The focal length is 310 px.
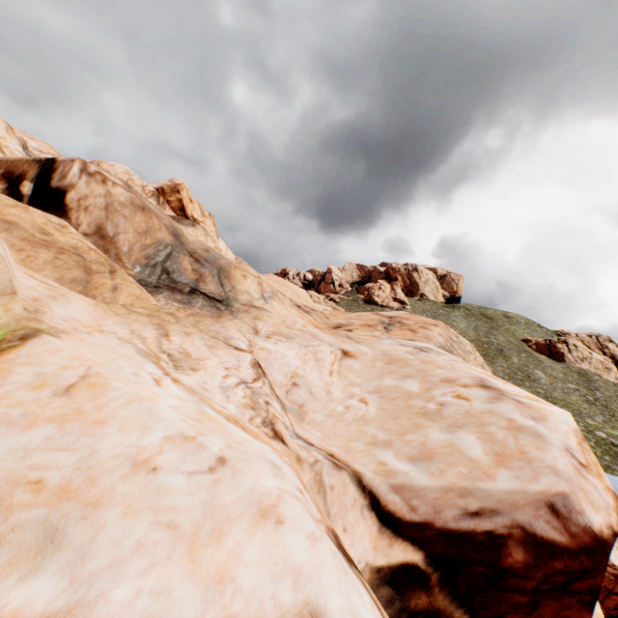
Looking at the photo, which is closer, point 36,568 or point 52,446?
point 36,568

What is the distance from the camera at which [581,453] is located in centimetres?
635

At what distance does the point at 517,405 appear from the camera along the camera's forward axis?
7328 millimetres

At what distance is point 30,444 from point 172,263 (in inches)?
344

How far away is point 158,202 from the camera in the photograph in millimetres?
23469

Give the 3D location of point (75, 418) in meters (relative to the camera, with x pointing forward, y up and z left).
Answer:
(3.50, -1.24, 2.64)

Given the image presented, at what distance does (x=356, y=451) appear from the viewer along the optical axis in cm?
662

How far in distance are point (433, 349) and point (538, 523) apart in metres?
7.68

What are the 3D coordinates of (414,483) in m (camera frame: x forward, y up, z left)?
(5.73, -3.23, -1.96)

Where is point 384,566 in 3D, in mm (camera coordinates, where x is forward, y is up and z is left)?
(4973, -4141, -1220)

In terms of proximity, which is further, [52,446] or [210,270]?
[210,270]

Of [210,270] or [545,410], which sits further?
[210,270]

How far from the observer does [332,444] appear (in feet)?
22.3

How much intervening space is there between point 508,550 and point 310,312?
11.6 metres

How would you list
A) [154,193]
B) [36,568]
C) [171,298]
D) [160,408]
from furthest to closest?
[154,193]
[171,298]
[160,408]
[36,568]

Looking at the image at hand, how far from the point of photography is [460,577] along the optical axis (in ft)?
16.1

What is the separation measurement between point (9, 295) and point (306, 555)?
5.71 metres

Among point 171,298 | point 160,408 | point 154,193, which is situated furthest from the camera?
point 154,193

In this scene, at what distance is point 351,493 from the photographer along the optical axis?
5.44 meters

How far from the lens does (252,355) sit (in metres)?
8.46

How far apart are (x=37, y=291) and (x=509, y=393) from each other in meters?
11.4

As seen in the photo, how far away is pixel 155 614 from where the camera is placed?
214 centimetres

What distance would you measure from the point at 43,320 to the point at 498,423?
916 cm
